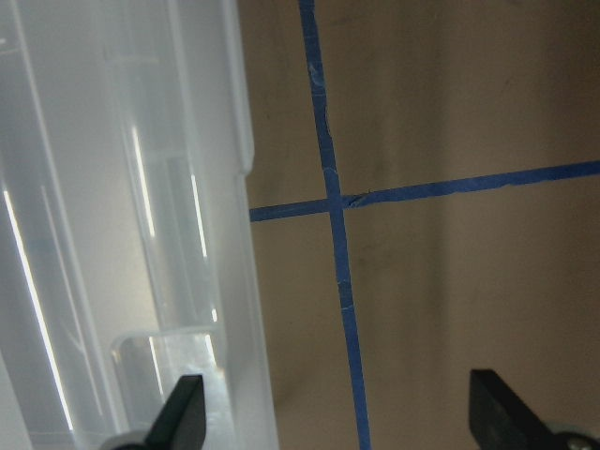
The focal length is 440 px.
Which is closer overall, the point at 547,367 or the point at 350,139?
the point at 350,139

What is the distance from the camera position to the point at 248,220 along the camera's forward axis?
1.025ft

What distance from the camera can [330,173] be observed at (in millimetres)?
302

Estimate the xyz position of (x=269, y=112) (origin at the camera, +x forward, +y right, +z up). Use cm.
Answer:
(29.2, -2.1, 7.7)

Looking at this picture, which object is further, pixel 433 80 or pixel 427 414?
pixel 427 414

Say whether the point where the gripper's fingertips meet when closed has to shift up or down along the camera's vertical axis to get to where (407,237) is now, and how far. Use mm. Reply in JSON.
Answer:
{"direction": "up", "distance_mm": 50}

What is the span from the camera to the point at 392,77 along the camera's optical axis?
0.931 ft

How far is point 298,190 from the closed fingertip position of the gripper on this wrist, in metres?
0.168

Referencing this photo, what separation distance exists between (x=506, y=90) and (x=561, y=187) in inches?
3.10

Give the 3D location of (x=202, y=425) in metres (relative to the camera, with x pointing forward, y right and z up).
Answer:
(0.143, -0.032, -0.066)

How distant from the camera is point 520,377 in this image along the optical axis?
342 mm

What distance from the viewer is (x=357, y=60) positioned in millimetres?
282

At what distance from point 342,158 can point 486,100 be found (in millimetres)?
101

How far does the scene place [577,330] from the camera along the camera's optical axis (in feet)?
1.079

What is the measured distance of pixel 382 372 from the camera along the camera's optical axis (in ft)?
1.129

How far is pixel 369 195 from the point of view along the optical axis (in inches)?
12.03

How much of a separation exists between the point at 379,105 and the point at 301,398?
0.235m

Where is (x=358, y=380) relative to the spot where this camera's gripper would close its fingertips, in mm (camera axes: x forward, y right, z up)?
(186, 34, -64)

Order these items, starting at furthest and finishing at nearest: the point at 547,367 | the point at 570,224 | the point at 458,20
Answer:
the point at 547,367 > the point at 570,224 > the point at 458,20

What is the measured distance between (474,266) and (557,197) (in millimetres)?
73

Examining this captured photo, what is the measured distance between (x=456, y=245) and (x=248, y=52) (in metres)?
0.195

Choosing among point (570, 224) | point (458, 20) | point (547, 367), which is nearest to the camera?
point (458, 20)

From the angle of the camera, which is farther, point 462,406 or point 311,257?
point 462,406

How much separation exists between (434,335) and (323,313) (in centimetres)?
8.7

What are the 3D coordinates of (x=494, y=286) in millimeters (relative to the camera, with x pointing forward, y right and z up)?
(321, 143, -44)

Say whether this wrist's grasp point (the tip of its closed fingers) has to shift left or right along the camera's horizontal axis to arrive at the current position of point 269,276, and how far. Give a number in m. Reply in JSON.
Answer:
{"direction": "left", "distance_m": 0.036}

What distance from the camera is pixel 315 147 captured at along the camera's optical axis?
29.8 centimetres
